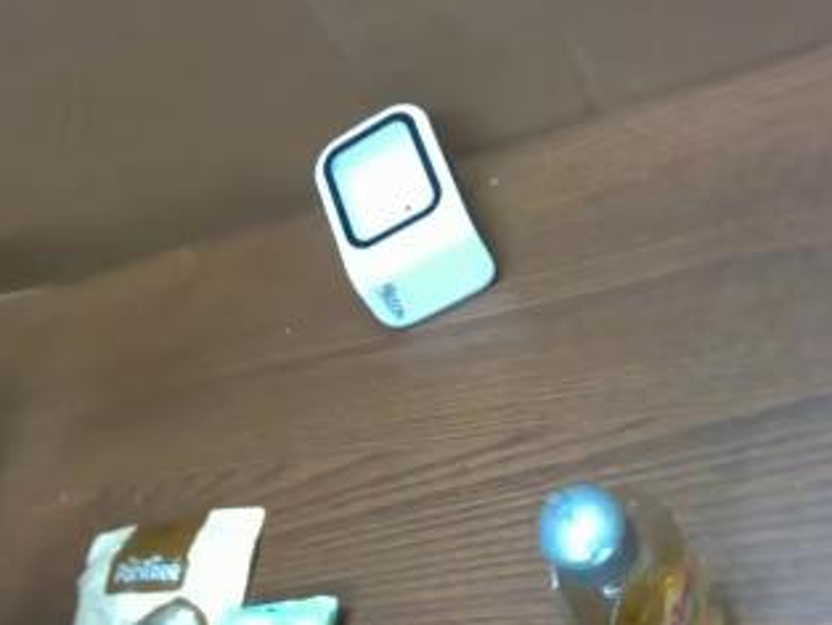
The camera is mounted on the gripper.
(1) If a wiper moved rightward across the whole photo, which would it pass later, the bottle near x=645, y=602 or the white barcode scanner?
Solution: The bottle.
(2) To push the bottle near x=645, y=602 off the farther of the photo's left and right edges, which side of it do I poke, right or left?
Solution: Right.
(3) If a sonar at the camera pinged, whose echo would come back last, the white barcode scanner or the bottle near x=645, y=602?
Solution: The white barcode scanner.
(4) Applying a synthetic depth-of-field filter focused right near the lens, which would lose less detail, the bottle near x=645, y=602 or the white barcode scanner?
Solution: The bottle.
